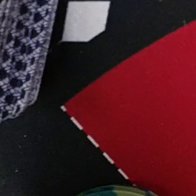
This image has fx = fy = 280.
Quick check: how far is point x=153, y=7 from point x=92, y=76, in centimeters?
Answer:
2.6 centimeters
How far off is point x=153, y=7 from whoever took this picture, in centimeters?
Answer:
7.5 centimeters
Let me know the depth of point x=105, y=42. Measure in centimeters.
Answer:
7.8 centimeters
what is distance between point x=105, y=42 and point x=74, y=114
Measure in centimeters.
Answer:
2.3 centimeters
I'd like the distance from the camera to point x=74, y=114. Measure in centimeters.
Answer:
8.5 centimeters
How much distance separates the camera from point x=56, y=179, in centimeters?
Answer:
9.2 centimeters
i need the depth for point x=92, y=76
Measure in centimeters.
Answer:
8.1 centimeters
